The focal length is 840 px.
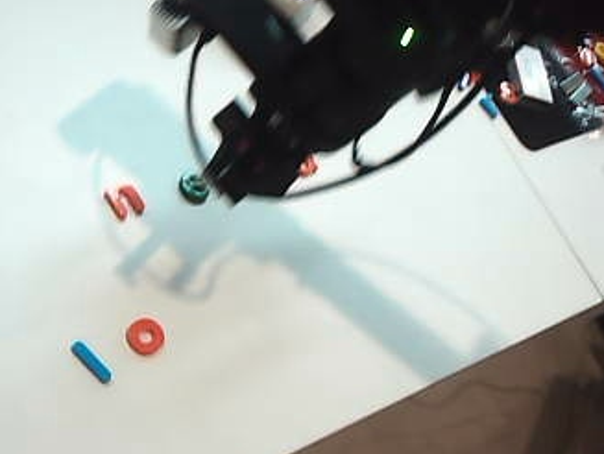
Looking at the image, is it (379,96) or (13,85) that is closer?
(379,96)

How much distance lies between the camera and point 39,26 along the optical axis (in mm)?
637

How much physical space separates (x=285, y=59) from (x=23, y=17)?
262 mm

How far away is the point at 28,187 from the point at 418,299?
1.033 ft

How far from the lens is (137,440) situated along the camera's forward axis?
50.8 centimetres

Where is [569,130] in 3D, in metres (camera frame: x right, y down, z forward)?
(0.275, -0.099, 0.899)

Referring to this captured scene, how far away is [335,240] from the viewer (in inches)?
26.42

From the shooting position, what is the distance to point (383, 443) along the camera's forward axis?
158.1 centimetres

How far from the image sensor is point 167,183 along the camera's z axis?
2.036 feet

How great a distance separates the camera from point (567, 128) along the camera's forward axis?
89.9cm

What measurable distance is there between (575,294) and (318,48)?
1.406ft

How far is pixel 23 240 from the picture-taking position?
54.0 cm

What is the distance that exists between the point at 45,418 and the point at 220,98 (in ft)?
1.018

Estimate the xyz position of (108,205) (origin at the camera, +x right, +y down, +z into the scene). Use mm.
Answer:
(-136, -15, 585)

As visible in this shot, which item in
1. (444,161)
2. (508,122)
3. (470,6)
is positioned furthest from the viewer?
(508,122)

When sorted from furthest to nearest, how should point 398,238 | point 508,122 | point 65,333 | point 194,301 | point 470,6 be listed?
1. point 508,122
2. point 398,238
3. point 194,301
4. point 65,333
5. point 470,6

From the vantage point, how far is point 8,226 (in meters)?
0.540

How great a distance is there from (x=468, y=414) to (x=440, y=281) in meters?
1.089

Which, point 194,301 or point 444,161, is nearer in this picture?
point 194,301

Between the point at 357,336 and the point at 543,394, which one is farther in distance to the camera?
the point at 543,394

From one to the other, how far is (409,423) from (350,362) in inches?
42.15

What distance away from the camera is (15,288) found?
521mm

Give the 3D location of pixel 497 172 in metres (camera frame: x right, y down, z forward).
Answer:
(0.184, -0.050, 0.811)
